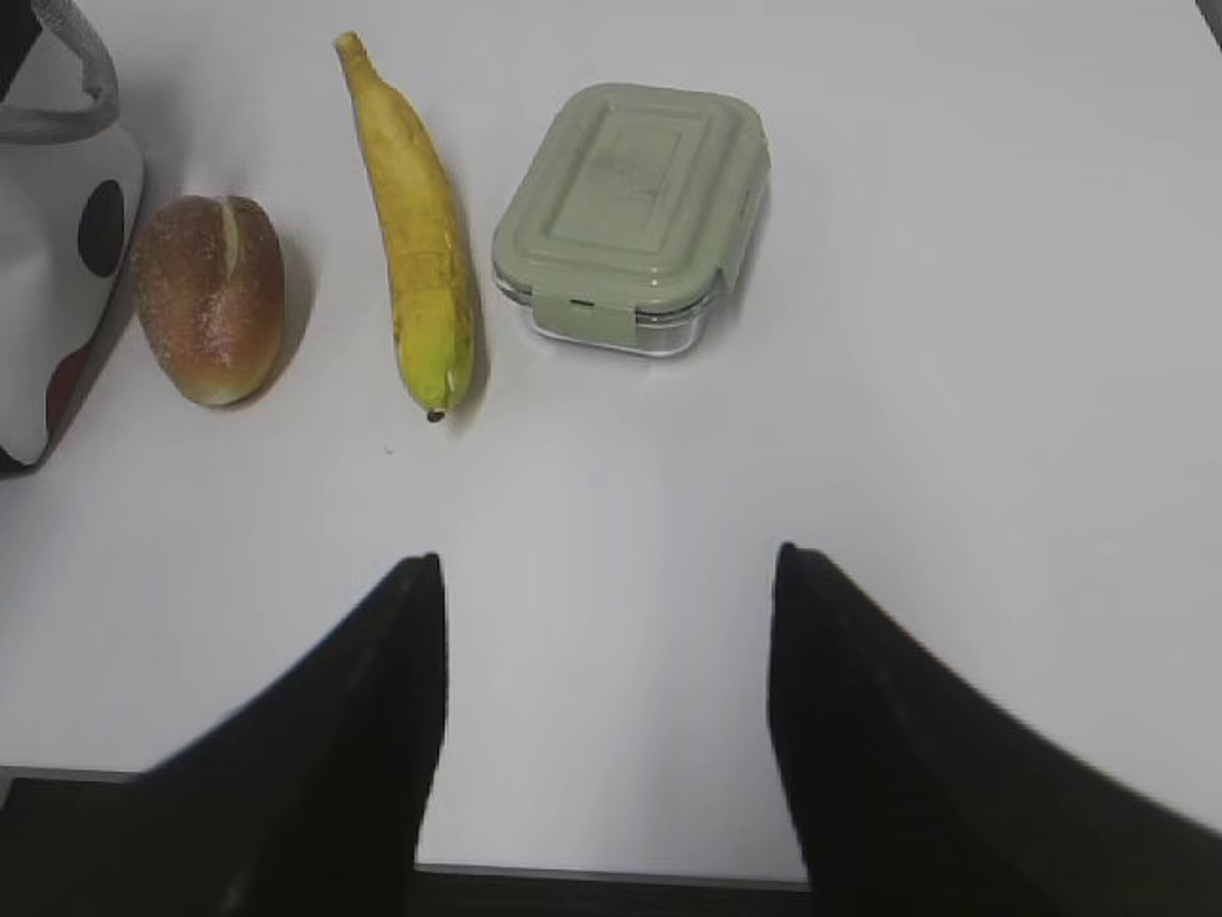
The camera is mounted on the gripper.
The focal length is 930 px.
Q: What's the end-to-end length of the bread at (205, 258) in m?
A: around 0.097 m
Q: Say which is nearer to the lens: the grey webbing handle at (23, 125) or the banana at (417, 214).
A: the grey webbing handle
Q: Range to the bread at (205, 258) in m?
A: around 0.420 m
